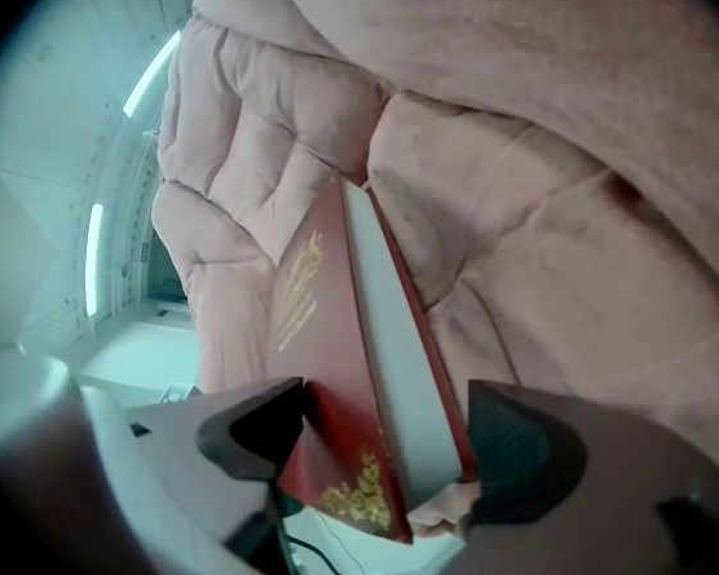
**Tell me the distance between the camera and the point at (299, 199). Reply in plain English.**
Close to 0.270 meters.

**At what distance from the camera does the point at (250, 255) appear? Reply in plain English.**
Close to 0.354 meters.

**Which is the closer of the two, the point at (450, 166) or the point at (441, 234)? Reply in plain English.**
Going with the point at (450, 166).

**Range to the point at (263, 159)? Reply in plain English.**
About 0.271 meters.

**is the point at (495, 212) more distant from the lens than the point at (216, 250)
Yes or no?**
No.

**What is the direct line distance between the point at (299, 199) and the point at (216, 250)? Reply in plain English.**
I get 0.211 meters.

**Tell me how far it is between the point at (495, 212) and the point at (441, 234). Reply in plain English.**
Close to 0.049 meters.

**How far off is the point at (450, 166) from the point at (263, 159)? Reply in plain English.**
About 0.311 meters.

